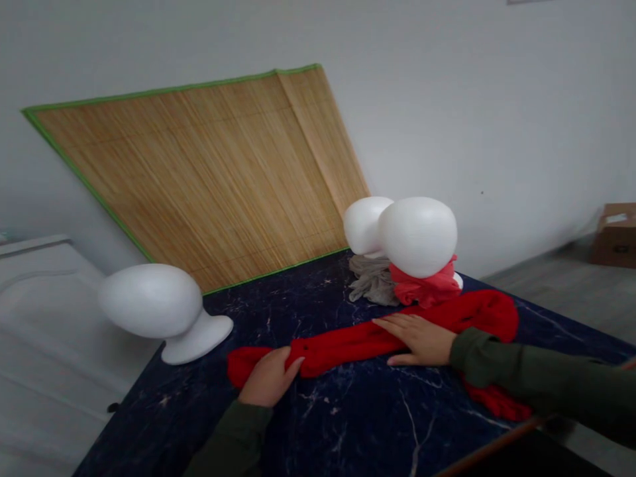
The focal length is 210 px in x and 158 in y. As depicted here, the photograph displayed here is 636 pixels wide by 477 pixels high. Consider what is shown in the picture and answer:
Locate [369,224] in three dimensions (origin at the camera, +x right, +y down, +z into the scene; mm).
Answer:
(145, -53, 572)

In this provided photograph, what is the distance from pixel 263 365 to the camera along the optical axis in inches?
13.73

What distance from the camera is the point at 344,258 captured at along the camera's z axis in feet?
2.674

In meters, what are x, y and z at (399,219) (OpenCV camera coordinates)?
(0.159, -0.048, 0.393)

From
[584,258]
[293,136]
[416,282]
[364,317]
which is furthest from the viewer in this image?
[584,258]

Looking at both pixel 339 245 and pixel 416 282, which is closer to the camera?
pixel 416 282

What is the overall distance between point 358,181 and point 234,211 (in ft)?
1.600

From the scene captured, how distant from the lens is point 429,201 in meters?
0.375

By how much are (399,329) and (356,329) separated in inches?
3.66

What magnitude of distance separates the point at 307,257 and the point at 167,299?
1.653 feet

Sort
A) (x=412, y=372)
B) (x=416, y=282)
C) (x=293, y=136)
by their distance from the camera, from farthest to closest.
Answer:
(x=293, y=136)
(x=416, y=282)
(x=412, y=372)

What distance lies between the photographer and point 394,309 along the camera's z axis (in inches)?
17.33

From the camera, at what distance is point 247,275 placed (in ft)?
2.784

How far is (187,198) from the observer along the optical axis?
0.732 metres

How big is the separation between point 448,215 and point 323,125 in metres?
0.637

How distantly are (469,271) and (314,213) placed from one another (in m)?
1.781

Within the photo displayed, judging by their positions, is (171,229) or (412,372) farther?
(171,229)

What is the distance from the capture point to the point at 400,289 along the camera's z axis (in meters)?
0.425

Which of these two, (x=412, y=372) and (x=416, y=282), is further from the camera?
(x=416, y=282)

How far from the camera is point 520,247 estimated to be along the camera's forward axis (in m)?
1.646

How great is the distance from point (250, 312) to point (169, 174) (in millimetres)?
620

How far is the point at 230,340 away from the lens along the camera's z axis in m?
0.520

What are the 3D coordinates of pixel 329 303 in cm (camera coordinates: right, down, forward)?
(3.1, 23.0, 54.6)
